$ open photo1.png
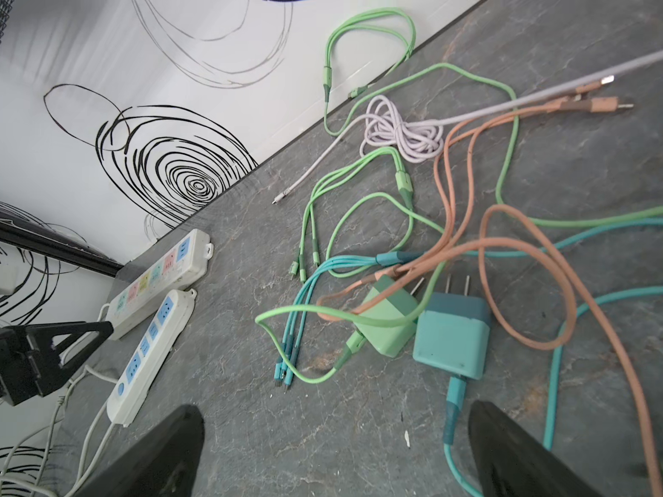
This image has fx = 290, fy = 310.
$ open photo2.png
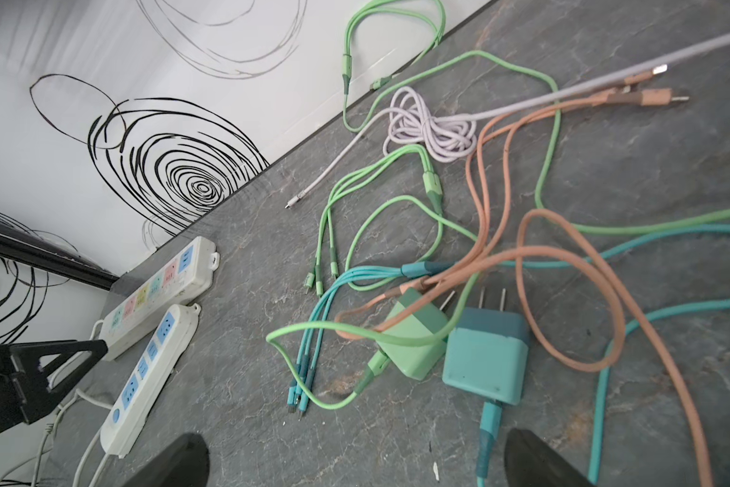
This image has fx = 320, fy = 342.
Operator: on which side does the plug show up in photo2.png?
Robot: right
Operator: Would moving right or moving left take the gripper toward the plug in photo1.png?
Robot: right
